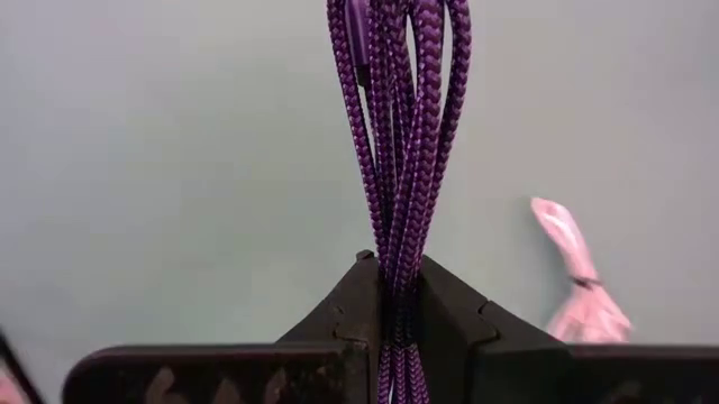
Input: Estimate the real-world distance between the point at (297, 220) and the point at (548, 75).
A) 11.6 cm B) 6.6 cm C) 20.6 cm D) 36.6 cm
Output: C) 20.6 cm
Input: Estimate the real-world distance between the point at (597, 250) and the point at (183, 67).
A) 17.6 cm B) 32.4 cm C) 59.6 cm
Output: B) 32.4 cm
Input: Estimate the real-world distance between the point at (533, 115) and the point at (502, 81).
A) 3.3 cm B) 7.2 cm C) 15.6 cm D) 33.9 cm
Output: A) 3.3 cm
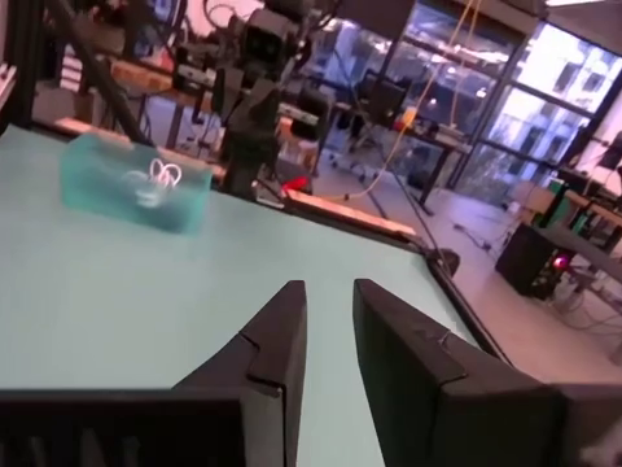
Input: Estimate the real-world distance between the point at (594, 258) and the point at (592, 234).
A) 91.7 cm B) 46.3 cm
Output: B) 46.3 cm
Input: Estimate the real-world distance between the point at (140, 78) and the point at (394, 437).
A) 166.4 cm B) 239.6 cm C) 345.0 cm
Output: A) 166.4 cm
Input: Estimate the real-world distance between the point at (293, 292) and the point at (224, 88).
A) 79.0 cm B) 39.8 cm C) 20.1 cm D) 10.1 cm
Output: B) 39.8 cm
